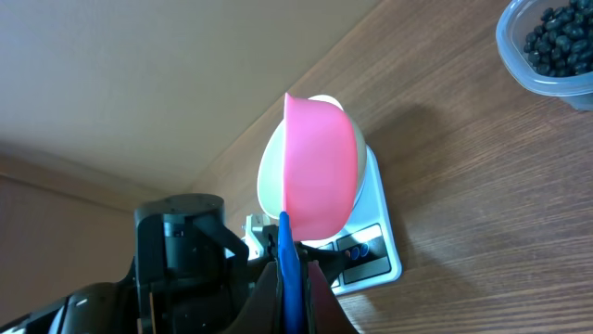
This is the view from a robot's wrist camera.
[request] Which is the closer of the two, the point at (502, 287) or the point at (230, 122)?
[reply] It looks like the point at (502, 287) is nearer.
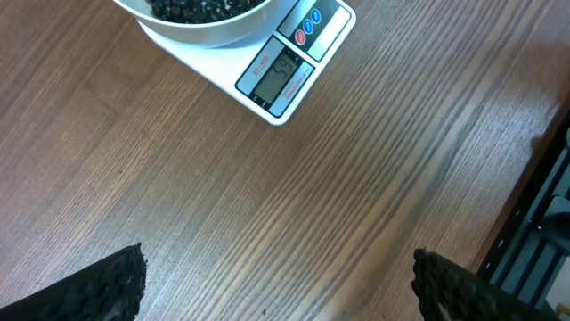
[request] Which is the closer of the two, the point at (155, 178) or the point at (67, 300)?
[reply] It looks like the point at (67, 300) is nearer.
